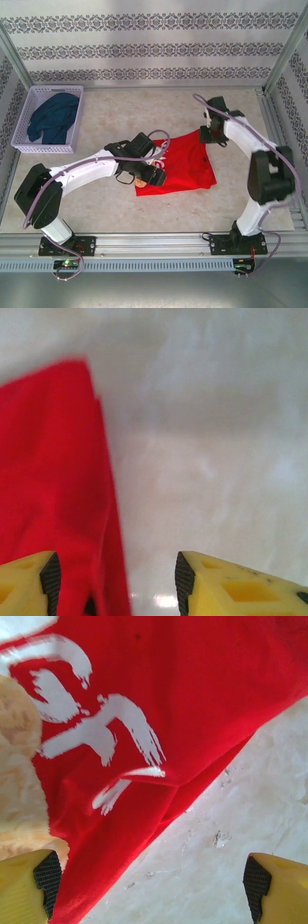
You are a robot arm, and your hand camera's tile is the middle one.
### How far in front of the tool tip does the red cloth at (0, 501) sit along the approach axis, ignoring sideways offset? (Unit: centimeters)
Around 7.0cm forward.

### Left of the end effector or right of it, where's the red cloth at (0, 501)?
Left, that's it.

